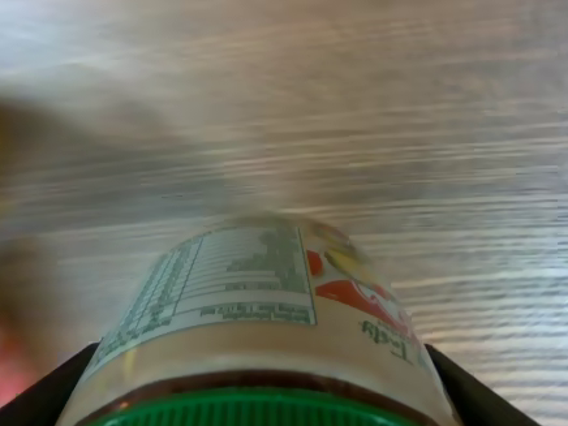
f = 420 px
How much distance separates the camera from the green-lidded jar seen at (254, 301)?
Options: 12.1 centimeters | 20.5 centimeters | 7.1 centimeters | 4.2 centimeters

7.1 centimeters

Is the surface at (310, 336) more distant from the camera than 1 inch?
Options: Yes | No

Yes

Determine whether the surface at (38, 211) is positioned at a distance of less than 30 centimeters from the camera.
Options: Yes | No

Yes

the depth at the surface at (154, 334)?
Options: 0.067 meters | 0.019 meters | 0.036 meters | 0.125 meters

0.067 meters

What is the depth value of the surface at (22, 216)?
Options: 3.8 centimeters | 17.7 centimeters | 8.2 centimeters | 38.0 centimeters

17.7 centimeters

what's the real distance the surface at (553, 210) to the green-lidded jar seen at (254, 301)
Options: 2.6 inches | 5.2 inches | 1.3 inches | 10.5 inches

5.2 inches

